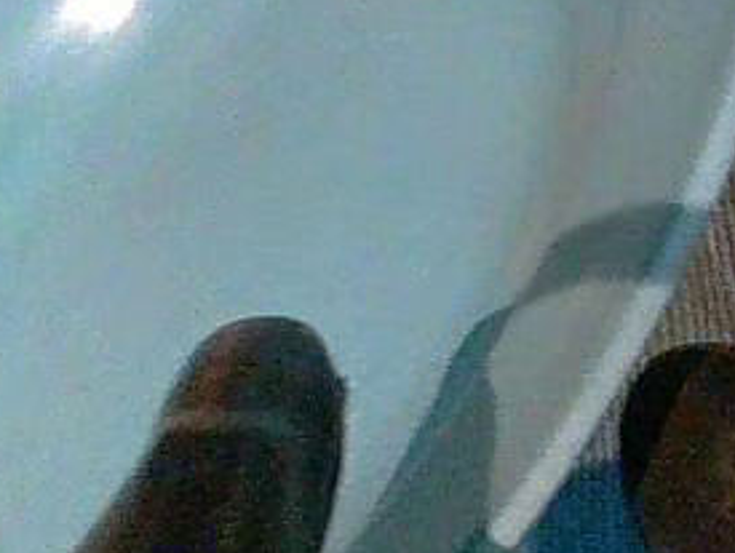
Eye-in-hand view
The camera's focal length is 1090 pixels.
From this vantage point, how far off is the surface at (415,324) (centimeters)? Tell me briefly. Looking through the camera, the surface at (415,324) is about 13.3 centimeters away.
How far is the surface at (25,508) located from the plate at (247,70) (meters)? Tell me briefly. The distance from the surface at (25,508) to the plate at (247,70) is 0.089 meters.
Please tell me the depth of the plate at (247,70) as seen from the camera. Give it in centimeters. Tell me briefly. The camera sees the plate at (247,70) at a depth of 20.3 centimeters.
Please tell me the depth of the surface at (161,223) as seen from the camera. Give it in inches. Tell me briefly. The depth of the surface at (161,223) is 8.0 inches.
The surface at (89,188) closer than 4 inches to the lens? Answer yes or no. no
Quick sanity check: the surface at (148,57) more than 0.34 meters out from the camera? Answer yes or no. no
